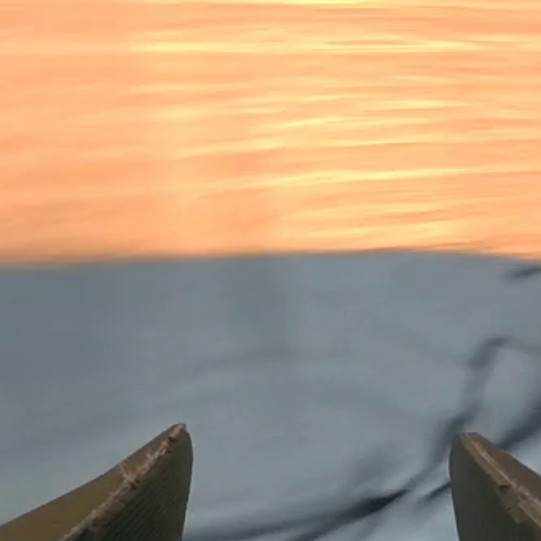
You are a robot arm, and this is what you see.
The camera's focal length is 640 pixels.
Could you estimate how far the cloth at (322, 374) is from the fingertips of the gripper in cm?
Approximately 15.9 cm.
